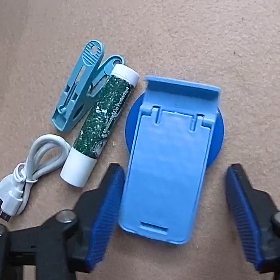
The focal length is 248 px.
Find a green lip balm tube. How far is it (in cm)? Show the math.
Position in the image: (103, 127)
Edges: (86, 119), (111, 132)
Size in pixels = sqrt((111 - 86)^2 + (132 - 119)^2) = 28 px
Real size ≈ 1.5 cm
Distance = focal length * real size / size in pixels = 248 * 1.5 / 28 = 13.3 cm
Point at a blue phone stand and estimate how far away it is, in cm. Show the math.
Position in the image: (168, 156)
Edges: (129, 152), (206, 168)
Size in pixels = sqrt((206 - 129)^2 + (168 - 152)^2) = 79 px
Real size ≈ 3.7 cm
Distance = focal length * real size / size in pixels = 248 * 3.7 / 79 = 11.6 cm
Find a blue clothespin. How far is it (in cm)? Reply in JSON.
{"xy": [82, 83], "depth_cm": 12.5}
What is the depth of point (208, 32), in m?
0.147
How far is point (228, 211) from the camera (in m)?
0.120
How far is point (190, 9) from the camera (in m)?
0.152
